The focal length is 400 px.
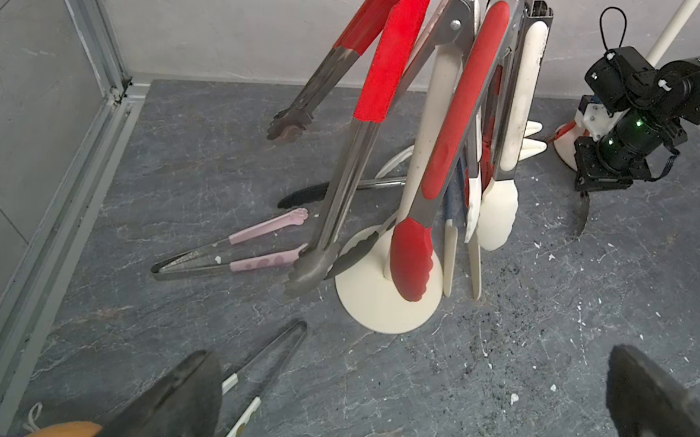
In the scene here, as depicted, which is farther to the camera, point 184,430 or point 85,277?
point 85,277

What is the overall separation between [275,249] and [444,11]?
0.39m

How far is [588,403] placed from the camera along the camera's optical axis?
1.491 feet

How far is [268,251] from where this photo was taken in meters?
0.54

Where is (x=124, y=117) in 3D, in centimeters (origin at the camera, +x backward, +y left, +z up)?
(-68.4, 35.2, 15.8)

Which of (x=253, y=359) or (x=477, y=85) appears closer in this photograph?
(x=477, y=85)

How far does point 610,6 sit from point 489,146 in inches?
23.92

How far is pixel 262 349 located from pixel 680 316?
54.9cm

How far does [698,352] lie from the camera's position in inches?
19.22

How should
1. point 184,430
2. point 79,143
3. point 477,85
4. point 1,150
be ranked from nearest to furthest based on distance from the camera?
point 184,430 → point 477,85 → point 1,150 → point 79,143

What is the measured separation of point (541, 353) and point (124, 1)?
2.499 feet

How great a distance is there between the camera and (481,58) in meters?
0.21

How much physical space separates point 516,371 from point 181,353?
1.206ft

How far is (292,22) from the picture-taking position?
2.177ft

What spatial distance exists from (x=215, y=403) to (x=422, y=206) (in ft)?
0.59

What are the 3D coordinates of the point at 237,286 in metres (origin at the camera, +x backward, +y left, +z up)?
(-0.514, 0.126, -0.069)

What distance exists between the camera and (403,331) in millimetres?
490

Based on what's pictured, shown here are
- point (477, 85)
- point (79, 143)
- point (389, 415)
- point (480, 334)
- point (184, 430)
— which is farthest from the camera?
point (79, 143)

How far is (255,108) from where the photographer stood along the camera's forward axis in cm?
68.3

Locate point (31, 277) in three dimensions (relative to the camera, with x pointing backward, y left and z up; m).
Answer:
(-0.564, 0.375, -0.058)

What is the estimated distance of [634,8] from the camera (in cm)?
65.0

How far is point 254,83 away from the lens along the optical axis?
71.4 centimetres

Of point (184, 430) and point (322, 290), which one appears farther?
point (322, 290)
